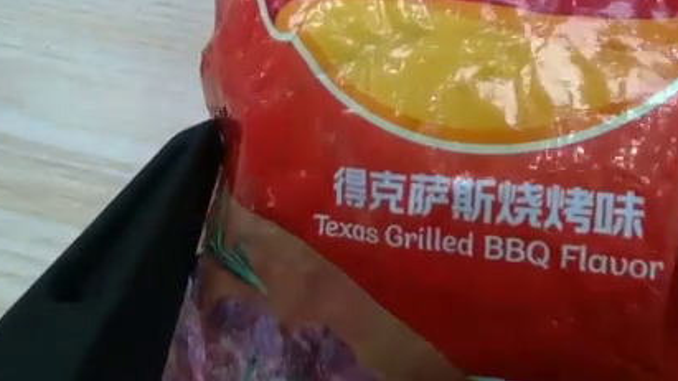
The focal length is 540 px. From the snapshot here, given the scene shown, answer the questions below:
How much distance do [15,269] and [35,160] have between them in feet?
0.109

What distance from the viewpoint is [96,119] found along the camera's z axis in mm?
176

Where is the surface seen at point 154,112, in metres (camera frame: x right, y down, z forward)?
(-0.056, -0.024, 0.172)

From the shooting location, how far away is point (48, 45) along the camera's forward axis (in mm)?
186

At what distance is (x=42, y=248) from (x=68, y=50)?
64 mm

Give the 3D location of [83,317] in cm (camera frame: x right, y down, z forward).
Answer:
(-3.3, 1.7, 7.6)

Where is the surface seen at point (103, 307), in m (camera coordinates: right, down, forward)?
(-0.032, 0.016, 0.077)

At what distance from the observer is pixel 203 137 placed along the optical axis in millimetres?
109

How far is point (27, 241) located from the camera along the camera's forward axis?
0.566 feet

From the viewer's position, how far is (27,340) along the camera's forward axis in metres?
0.074

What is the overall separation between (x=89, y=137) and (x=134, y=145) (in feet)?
0.051

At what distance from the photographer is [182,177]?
0.327 feet

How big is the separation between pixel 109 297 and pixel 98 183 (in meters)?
0.102

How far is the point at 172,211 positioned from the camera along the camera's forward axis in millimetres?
94

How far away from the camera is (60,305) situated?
0.078m

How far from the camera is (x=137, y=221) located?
0.092 metres

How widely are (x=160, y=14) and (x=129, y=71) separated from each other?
0.021 metres
